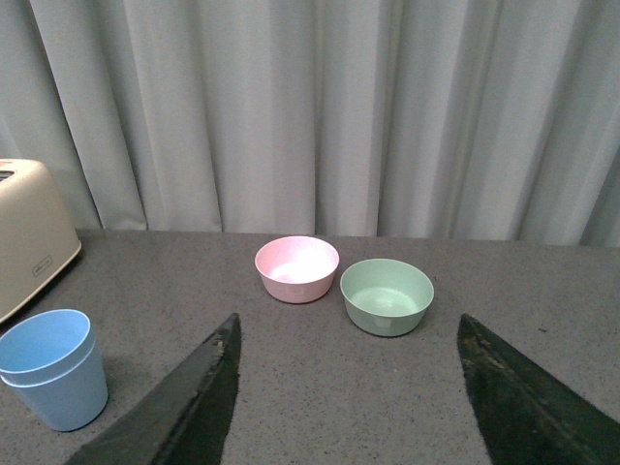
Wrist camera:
depth order the spot at (x=115, y=389) vs the spot at (x=309, y=81) - farther:
the spot at (x=309, y=81)
the spot at (x=275, y=174) vs the spot at (x=461, y=415) depth delta:
0.254 m
farther from lens, the spot at (x=15, y=182) or the spot at (x=65, y=179):
the spot at (x=65, y=179)
the spot at (x=67, y=249) distance to camera:
0.594 m
